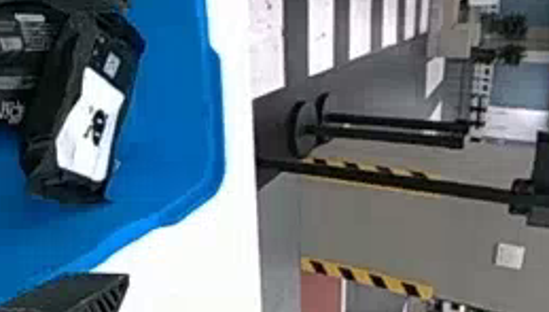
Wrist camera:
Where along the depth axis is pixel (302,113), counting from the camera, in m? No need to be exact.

2.59 m

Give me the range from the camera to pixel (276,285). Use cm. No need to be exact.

263 cm

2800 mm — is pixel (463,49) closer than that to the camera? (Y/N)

N

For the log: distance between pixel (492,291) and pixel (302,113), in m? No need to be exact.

1.39 m

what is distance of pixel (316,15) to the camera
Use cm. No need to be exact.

266 cm

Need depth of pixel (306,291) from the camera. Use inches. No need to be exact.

120 in

